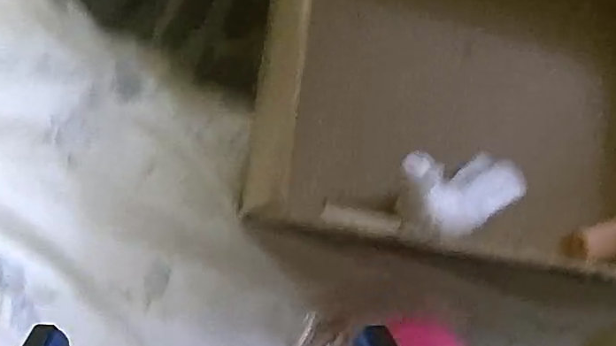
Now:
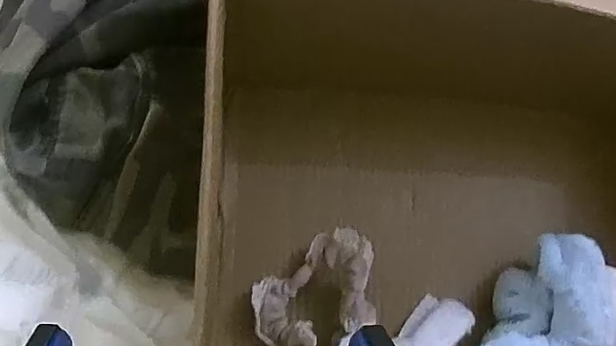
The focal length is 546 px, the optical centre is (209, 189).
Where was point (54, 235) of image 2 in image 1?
[93, 34]
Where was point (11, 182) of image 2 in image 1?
out of view
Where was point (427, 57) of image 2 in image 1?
out of view
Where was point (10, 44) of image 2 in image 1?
out of view
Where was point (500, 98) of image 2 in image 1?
out of view
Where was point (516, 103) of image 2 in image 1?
out of view
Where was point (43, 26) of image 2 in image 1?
out of view
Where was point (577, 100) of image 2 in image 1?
out of view
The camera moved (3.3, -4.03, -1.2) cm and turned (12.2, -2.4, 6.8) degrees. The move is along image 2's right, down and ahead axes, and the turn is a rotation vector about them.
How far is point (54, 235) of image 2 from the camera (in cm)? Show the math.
Same point in image 1: (93, 34)
Lens distortion: too large to triangulate
Estimated depth ~ 29.6 cm
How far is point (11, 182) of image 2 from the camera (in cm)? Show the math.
Same point in image 1: out of view, so can't triangulate
Estimated depth ~ 31.5 cm
